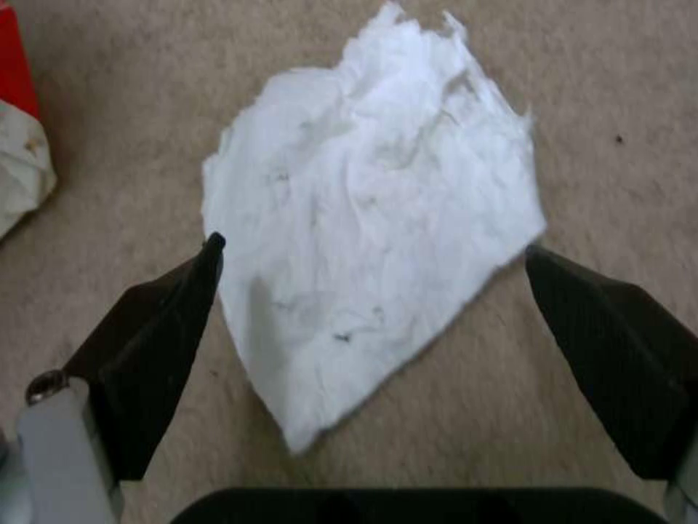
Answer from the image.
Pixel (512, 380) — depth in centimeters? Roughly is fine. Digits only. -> 14
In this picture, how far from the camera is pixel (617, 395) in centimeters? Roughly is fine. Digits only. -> 8
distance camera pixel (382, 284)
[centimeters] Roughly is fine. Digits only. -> 15
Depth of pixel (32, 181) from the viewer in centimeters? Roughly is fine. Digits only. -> 16
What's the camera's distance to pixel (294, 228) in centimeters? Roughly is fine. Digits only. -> 15
